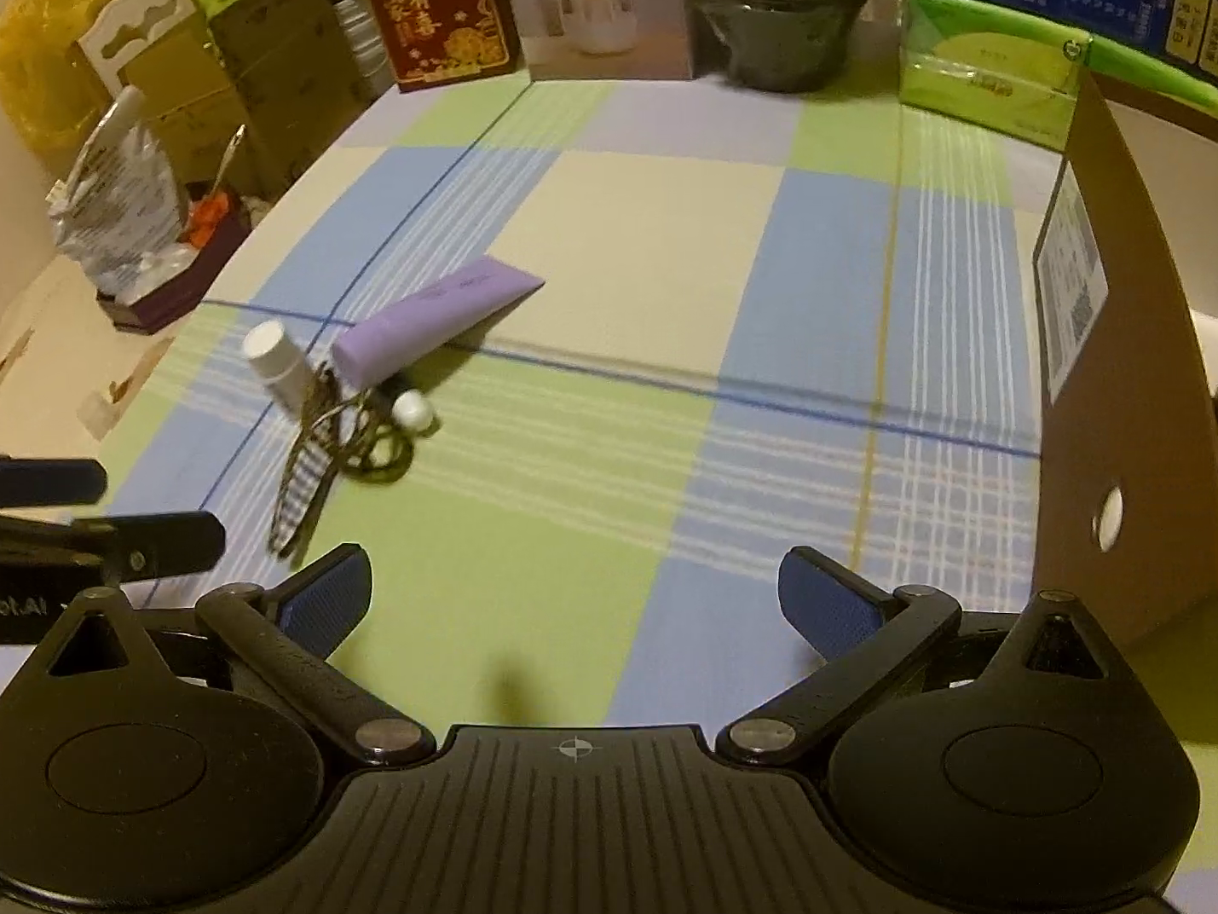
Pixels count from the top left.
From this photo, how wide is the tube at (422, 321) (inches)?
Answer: Approx. 1.1 inches
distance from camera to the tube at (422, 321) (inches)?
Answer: Approx. 11.1 inches
